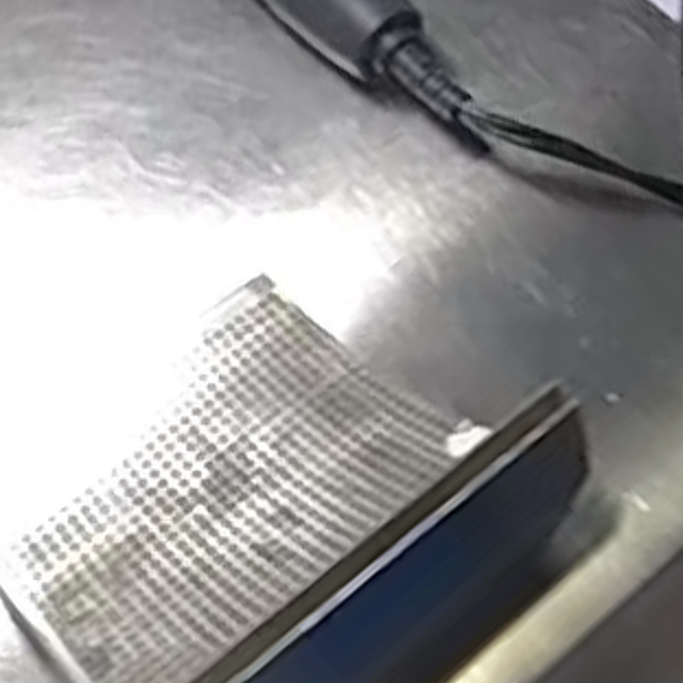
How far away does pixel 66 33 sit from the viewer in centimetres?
39.6

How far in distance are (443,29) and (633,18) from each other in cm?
5.7

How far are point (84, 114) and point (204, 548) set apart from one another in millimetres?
138

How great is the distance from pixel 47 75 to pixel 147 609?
16.6 cm

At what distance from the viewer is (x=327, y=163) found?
0.380m

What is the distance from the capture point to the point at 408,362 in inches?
13.80

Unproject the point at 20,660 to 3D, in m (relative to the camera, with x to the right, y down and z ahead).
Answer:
(-0.071, 0.071, 0.311)

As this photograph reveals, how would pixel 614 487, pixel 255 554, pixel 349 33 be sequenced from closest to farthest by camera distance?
pixel 255 554, pixel 614 487, pixel 349 33

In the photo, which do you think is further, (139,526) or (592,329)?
(592,329)

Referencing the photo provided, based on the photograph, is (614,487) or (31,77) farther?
(31,77)

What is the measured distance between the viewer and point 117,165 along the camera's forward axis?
37.4cm

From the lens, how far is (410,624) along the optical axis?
1.033ft

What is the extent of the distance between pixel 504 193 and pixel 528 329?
4.2cm

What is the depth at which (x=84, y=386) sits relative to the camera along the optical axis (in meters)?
0.343

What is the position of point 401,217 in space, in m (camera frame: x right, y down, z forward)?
(0.016, -0.033, 0.372)

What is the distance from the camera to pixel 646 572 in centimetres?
33.0

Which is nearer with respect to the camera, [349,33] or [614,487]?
[614,487]

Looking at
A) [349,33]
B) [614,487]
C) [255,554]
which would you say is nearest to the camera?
[255,554]

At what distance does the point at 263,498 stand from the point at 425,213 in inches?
3.99

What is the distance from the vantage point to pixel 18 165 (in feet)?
1.218

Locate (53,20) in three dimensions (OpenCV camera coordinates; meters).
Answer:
(-0.084, -0.093, 0.397)

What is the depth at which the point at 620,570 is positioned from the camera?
32.9 centimetres

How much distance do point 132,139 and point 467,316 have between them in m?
0.104
